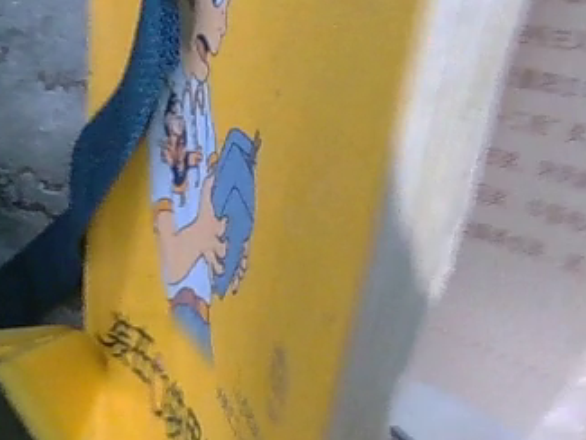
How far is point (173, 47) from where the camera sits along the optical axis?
0.437 ft

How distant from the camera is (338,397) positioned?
0.072 m

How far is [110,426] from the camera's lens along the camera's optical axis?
0.621ft

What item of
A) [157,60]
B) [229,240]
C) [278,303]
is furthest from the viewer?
[157,60]

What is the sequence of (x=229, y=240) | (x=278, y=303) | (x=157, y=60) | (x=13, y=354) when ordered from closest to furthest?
1. (x=278, y=303)
2. (x=229, y=240)
3. (x=157, y=60)
4. (x=13, y=354)

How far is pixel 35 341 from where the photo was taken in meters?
0.180

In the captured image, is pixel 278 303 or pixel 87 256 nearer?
pixel 278 303

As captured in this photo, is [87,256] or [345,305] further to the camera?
[87,256]

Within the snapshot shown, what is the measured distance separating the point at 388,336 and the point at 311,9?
0.120ft

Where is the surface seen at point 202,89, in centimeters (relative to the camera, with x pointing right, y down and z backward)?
(-1.5, -2.2, -11.9)

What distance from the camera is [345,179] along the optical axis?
72 millimetres

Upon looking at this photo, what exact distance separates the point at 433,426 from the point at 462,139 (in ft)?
0.305

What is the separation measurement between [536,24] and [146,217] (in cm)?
8.6

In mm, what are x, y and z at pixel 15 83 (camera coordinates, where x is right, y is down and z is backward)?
(-87, -42, -218)

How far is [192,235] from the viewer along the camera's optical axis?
12.9 centimetres

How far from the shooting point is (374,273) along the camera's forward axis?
68mm

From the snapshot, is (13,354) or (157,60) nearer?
(157,60)

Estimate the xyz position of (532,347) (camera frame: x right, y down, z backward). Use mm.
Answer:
(43, 23, -129)

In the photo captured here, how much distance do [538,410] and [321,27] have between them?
87mm

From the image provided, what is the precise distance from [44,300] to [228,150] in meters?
0.144

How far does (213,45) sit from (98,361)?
112 mm

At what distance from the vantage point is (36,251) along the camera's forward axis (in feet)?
0.735

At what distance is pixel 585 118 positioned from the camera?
4.70 inches
